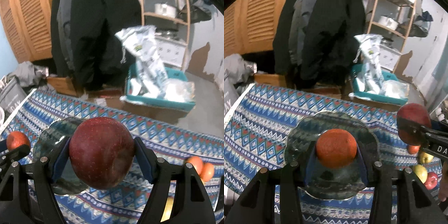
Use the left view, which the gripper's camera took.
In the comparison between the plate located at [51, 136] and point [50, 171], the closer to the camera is point [50, 171].
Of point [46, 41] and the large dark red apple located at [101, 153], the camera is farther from point [46, 41].
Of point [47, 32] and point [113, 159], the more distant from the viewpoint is point [47, 32].
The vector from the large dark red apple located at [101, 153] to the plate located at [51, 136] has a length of thirteen inches.
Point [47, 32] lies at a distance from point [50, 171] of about thirty-one inches.
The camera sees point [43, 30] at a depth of seventeen inches.
